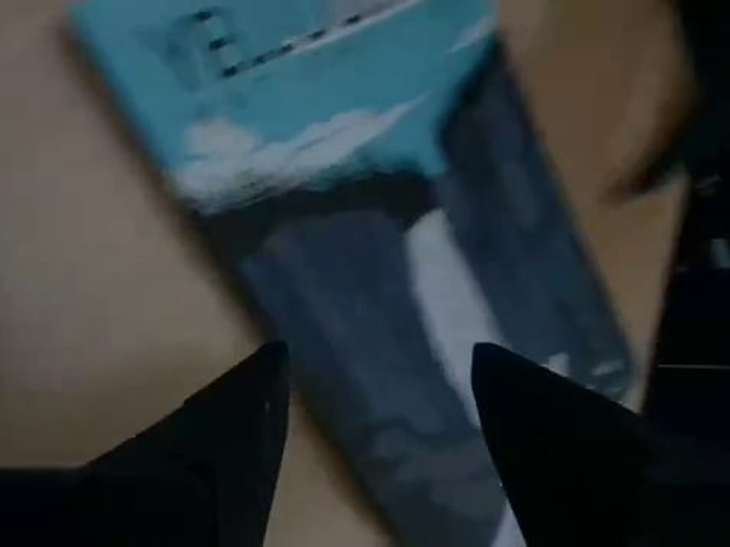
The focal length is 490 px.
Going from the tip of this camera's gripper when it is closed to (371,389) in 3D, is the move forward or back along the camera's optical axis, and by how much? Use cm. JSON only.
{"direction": "forward", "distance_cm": 4.1}

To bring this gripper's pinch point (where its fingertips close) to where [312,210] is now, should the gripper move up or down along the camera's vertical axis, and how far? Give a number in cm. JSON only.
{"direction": "up", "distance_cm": 3.8}

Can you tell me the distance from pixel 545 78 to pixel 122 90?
0.688ft

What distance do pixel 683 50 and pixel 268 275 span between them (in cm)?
48.6

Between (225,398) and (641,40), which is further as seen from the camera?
(641,40)

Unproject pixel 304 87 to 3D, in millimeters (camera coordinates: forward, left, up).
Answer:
(141, 17, 54)

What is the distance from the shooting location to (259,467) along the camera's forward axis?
76mm

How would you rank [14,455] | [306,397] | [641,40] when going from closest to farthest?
[14,455]
[306,397]
[641,40]

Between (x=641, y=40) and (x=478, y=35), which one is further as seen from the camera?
(x=641, y=40)

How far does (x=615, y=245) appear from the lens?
0.297 meters

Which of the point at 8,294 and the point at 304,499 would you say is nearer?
the point at 8,294

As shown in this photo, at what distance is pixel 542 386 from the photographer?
8.4 centimetres

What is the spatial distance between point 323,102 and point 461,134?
6.6cm

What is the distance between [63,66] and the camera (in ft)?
0.333

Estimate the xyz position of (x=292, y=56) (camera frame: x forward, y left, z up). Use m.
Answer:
(0.139, 0.021, 0.062)

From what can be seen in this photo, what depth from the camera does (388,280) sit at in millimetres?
158

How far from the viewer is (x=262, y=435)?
7.7cm

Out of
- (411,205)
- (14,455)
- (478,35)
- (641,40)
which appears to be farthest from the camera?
(641,40)

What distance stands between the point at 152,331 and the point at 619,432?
0.092 metres

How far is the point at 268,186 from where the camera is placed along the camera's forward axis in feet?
0.430

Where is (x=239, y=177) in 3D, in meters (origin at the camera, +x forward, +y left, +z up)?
(0.125, 0.032, 0.025)

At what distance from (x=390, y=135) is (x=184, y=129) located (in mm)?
71

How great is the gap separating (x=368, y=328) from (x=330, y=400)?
25 millimetres

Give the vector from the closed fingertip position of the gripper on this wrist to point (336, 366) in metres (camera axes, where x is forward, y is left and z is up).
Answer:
(0.033, 0.011, -0.007)

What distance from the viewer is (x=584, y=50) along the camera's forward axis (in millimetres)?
289

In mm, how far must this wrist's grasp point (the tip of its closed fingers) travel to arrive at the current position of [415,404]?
59

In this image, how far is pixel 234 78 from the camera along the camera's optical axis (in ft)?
0.413
